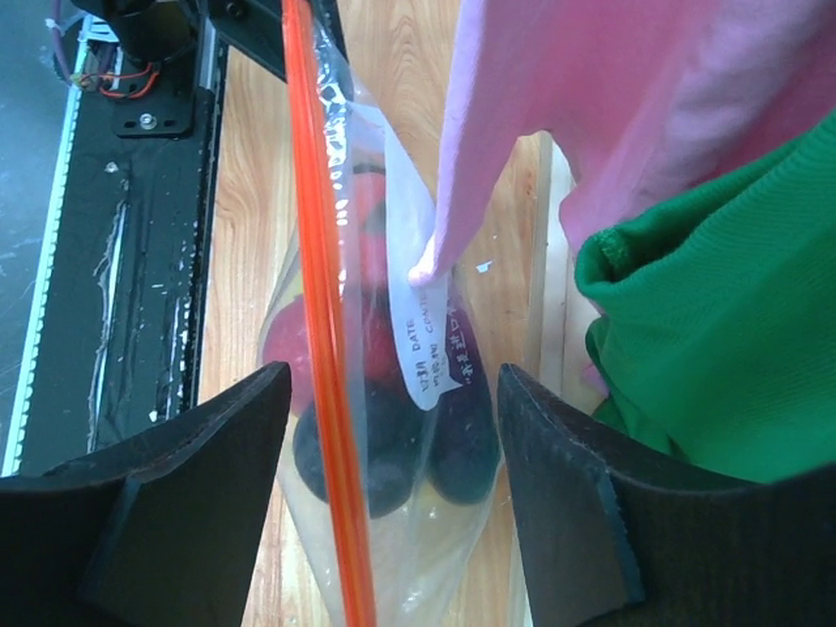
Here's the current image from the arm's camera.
Query: How far left/right must the TCP travel to sit in line with the green garment @ (712, 345) in cm? Round it. Don't use digits.
Result: right ten centimetres
Query: find the forward offset of the orange zip strip @ (315, 195) from the fingertips along the gripper's axis
Use cm. Round it. Don't use digits.
Result: five centimetres
Query: Is the orange zip strip @ (315, 195) leftward or rightward of the gripper?
Result: left
Query: What's the camera's distance to the green garment @ (712, 345) in cm? Round it. Don't use digits.
Result: sixteen centimetres
